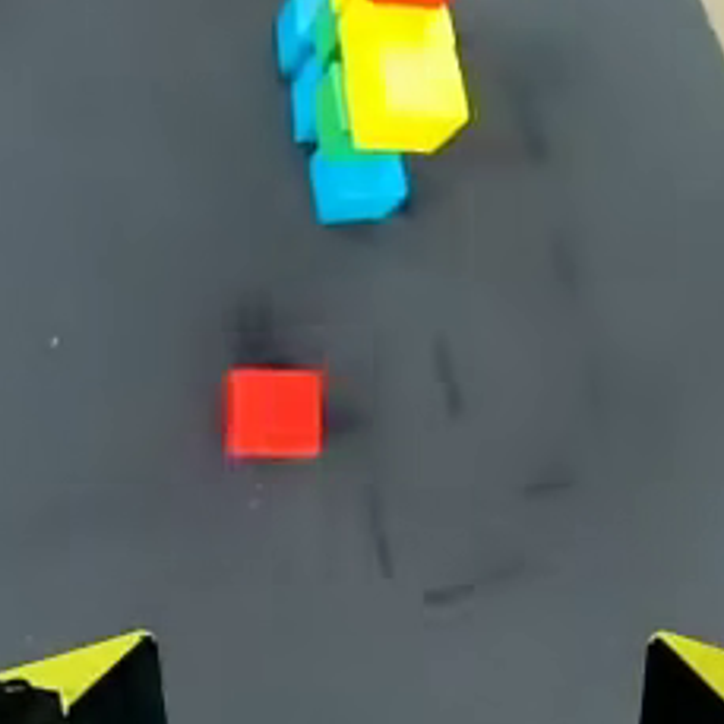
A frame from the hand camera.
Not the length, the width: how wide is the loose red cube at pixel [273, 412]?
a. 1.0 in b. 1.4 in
b.
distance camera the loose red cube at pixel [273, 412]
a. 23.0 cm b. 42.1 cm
a.
